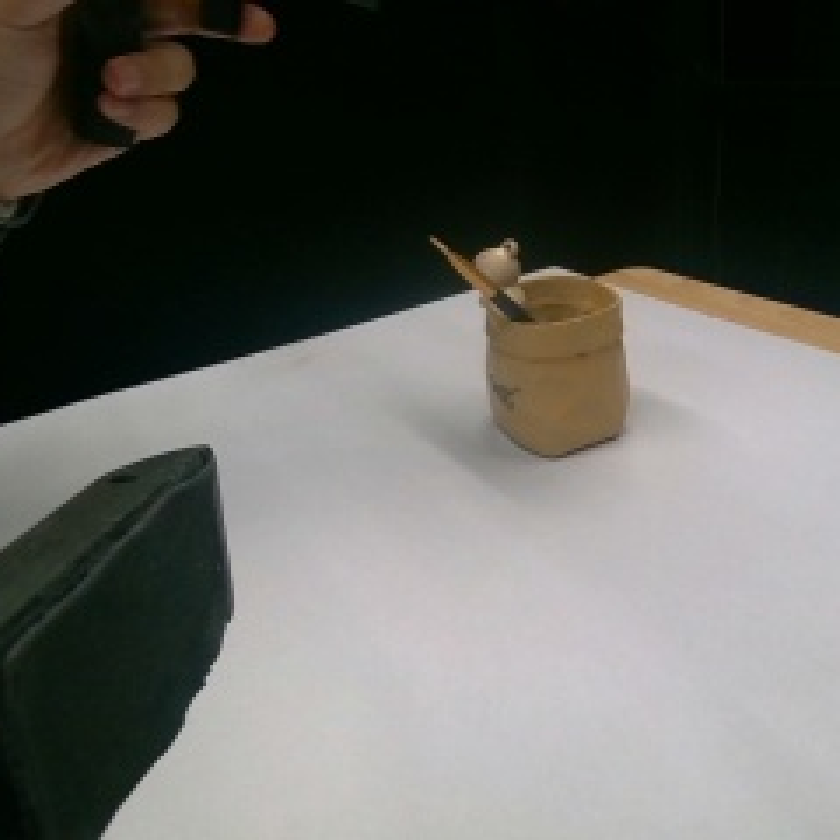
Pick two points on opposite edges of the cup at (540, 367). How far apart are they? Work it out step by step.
True size: about 7.2 cm
Edge pixels: (488, 367), (624, 367)
Size in pixels = 624 - 488 = 136 px
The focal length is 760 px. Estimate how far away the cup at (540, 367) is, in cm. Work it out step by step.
Distance from the camera = focal length * true size / size in pixels = 760 * 7.2 / 136 = 40.2 cm
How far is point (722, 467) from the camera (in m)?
0.385
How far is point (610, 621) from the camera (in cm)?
29.3
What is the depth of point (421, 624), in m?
0.301
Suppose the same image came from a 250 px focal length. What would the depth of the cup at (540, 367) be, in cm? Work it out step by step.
Distance from the camera = focal length * true size / size in pixels = 250 * 7.2 / 136 = 13.2 cm
